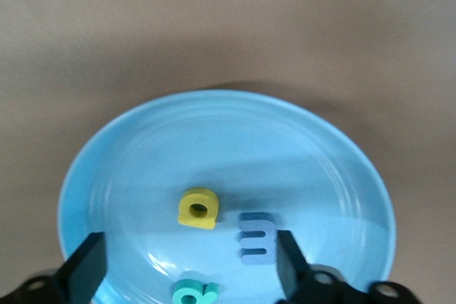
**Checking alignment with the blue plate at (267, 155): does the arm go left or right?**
Right.

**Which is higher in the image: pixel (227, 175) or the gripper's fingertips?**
Pixel (227, 175).

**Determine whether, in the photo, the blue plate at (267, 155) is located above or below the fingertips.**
Above.

